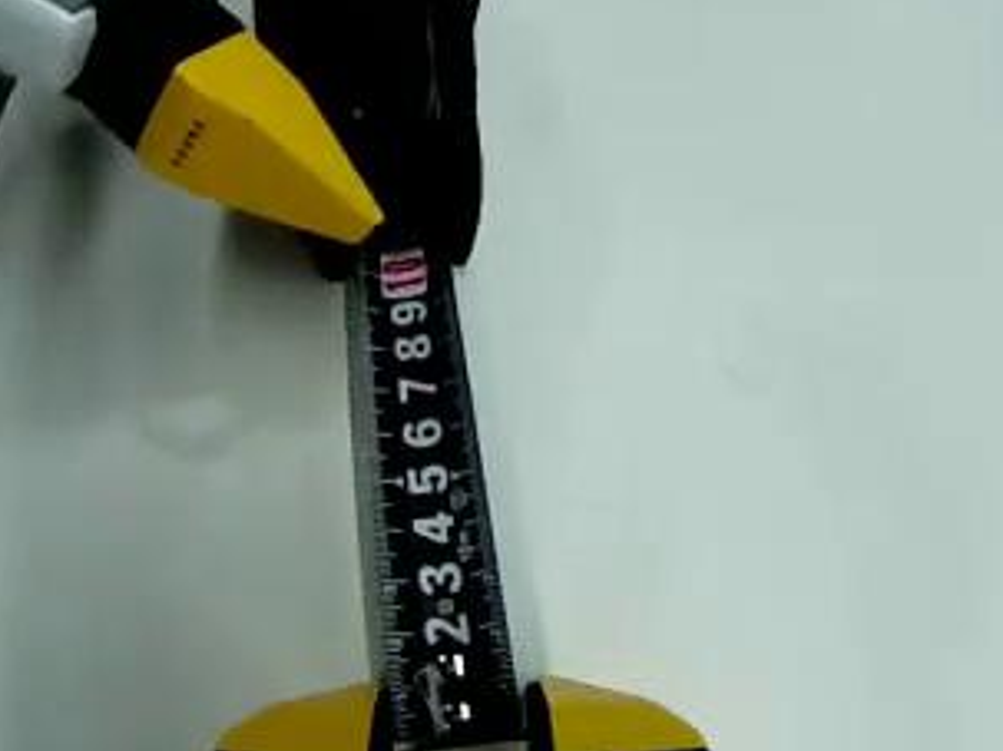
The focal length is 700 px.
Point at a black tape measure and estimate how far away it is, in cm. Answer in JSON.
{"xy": [435, 593], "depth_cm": 12.4}
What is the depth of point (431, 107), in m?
0.14
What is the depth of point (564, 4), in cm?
23.0
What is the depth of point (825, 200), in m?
0.18
